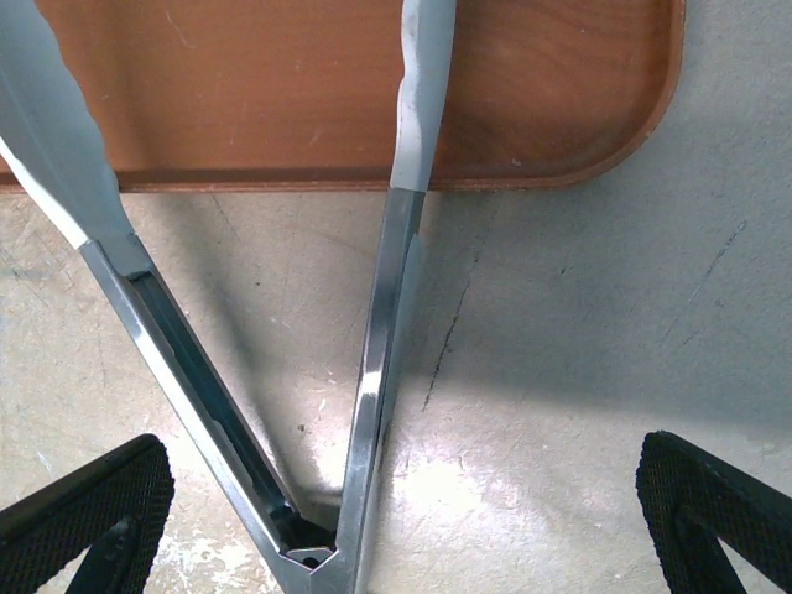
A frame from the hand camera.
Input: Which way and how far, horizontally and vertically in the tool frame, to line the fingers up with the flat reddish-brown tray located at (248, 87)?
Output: 2.0 in to the left, then 2.4 in up.
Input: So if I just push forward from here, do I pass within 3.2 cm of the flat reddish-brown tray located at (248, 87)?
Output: No.
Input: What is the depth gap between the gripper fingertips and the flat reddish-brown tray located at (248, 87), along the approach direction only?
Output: ~3.8 in.
